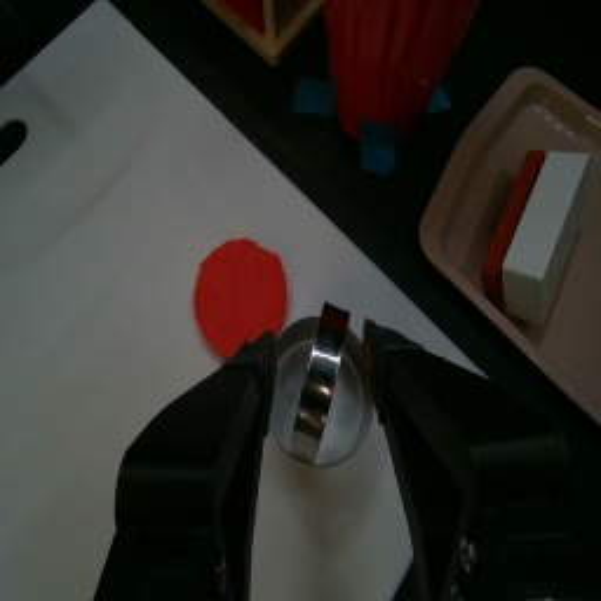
distance from the white mat at [142, 259] to point [153, 102] is roughly 3.4 inches
The range from the camera to the white mat at [142, 259] is 8.3 inches.
The distance between the lens and point [80, 78] is 9.7 inches.
From the viewpoint of this photo, point [447, 257] is 8.4 inches away.
From where the picture was taken, point [468, 203] is about 8.7 inches away.
The vector from point [447, 257] to point [468, 203] has a length of 1.3 inches.
When point [545, 282] and point [390, 235] are compared by distance to the camera, the closer is point [545, 282].
